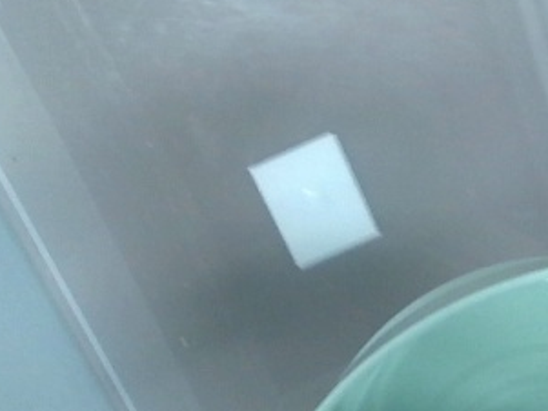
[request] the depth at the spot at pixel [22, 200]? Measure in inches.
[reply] 11 inches
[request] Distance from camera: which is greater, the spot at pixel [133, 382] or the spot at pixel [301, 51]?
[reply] the spot at pixel [133, 382]
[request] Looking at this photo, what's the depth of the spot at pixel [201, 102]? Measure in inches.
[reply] 11 inches
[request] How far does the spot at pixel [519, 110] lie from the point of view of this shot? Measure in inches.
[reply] 11 inches
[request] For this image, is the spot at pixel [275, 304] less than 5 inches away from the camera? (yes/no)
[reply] no
